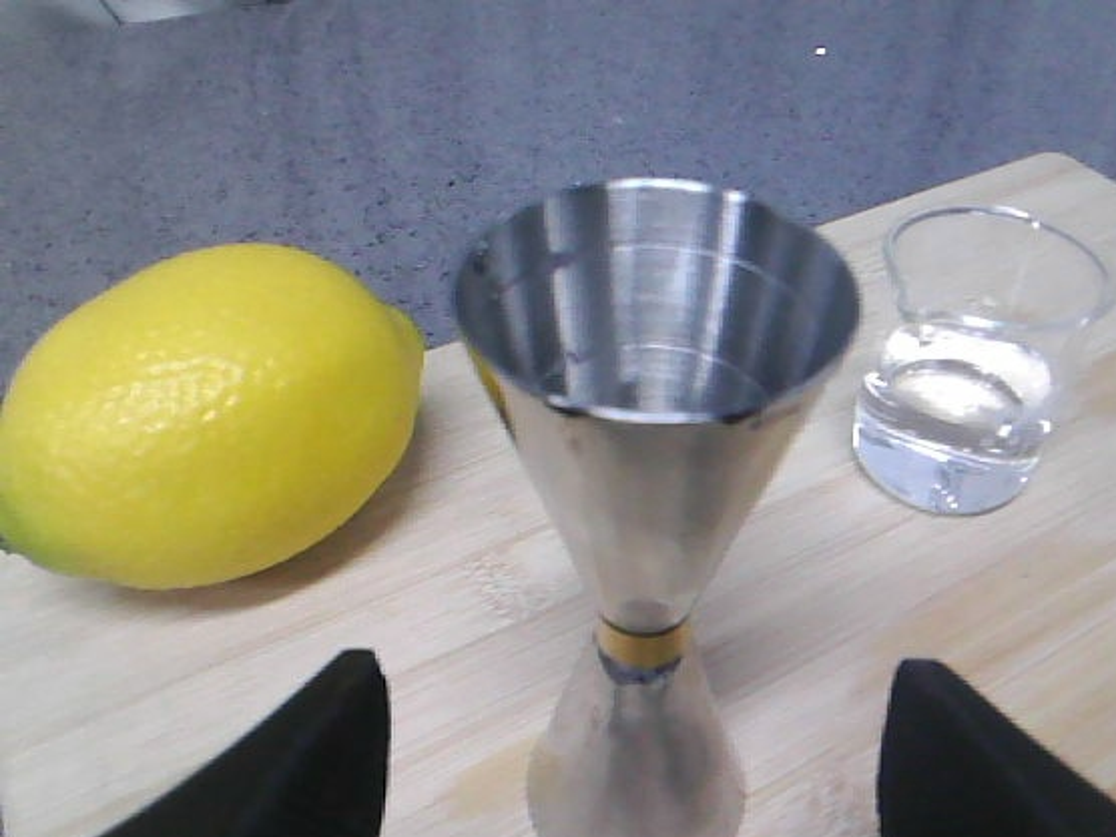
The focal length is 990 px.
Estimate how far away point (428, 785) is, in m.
0.190
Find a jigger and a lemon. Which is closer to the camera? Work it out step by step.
Jigger: pixel (657, 326), depth: about 13.5 cm
Lemon: pixel (215, 410), depth: about 18.5 cm
Depths: 13.5 < 18.5
Answer: jigger
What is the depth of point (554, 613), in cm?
22.1
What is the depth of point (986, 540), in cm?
24.1
